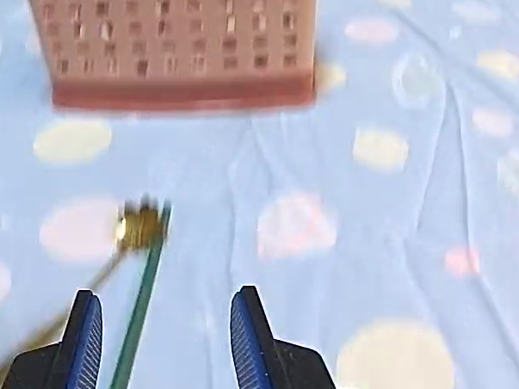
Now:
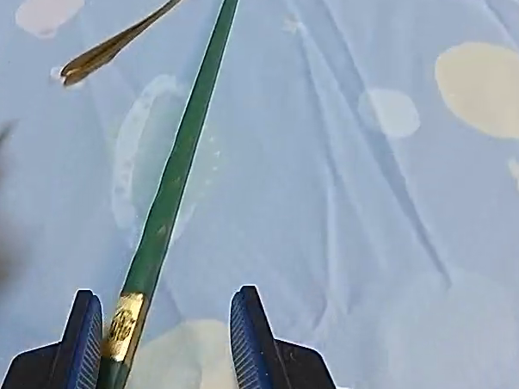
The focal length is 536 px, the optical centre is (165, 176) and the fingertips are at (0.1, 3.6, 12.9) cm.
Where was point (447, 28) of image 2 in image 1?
[360, 305]
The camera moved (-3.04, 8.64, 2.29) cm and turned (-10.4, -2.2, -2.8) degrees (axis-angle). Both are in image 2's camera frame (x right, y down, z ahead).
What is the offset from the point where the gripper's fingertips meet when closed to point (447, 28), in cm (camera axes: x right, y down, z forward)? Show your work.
Same point in image 1: (360, 305)
Lens distortion: too large to triangulate
Depth by eye ≈ 20.5 cm
Right of the camera ≈ 12.4 cm
Down from the camera ≈ -6.5 cm
From the fingertips = (right, down, depth) - fingertips = (12.4, -6.5, 20.5) - (0.1, 3.6, 12.9) = (12.3, -10.1, 7.6) cm
If I closed now, would that point be between the fingertips? no
